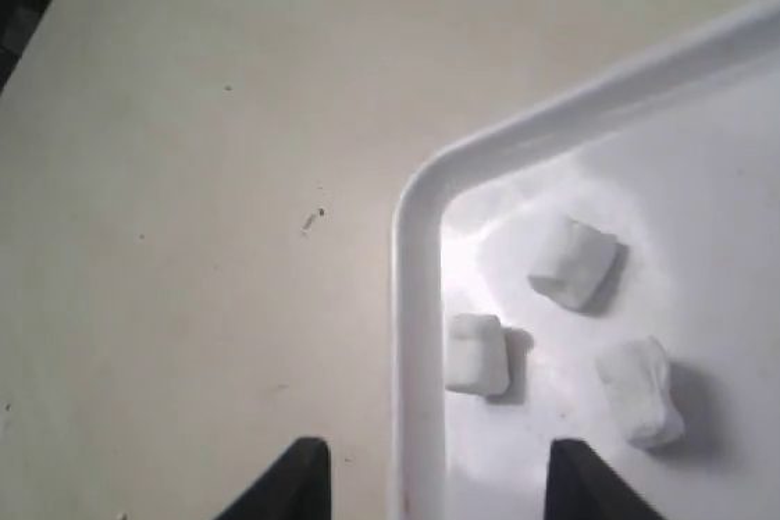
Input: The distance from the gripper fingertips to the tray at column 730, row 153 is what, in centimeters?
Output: 14
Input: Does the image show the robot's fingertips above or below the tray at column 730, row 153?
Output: below
